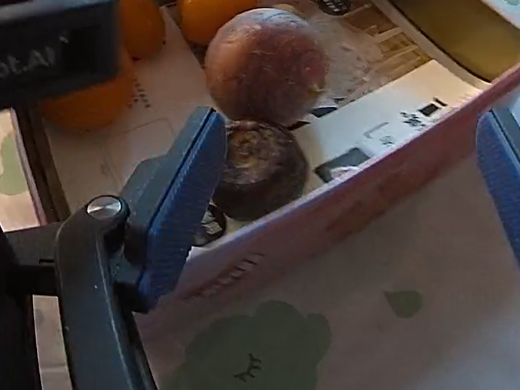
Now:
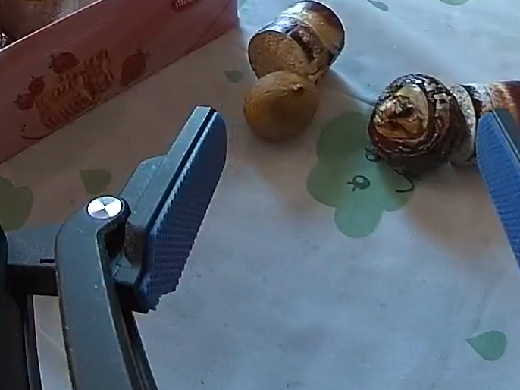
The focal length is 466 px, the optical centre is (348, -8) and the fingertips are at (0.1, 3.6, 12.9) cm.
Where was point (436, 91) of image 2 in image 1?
out of view
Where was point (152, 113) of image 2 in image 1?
[450, 224]
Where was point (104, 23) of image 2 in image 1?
[439, 144]
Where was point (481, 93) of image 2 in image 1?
out of view
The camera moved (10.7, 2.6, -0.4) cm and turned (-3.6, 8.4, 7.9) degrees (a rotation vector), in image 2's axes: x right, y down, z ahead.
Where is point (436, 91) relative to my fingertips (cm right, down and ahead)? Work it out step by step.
Match in image 1: out of view, so can't triangulate
Depth by eye ≈ 17.0 cm
Right of the camera = (x − centre x) × depth ÷ focal length = (436 − 348) × 17.0 ÷ 466 = 3.2 cm
Down from the camera = (y − centre y) × depth ÷ focal length = (91 − (-8)) × 17.0 ÷ 466 = 3.6 cm
Offset = (right, down, depth) − fingertips = (3.2, 3.6, 17.0) − (0.1, 3.6, 12.9) = (3.1, 0.0, 4.1) cm
Between the fingers? no
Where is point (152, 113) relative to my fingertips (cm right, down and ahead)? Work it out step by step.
Match in image 1: (450, 224)
Lens distortion: too large to triangulate
Depth by eye ≈ 17.7 cm
Right of the camera ≈ -8.1 cm
Down from the camera ≈ 5.0 cm
Offset = (right, down, depth) − fingertips = (-8.1, 5.0, 17.7) − (0.1, 3.6, 12.9) = (-8.2, 1.4, 4.8) cm
Between the fingers? no
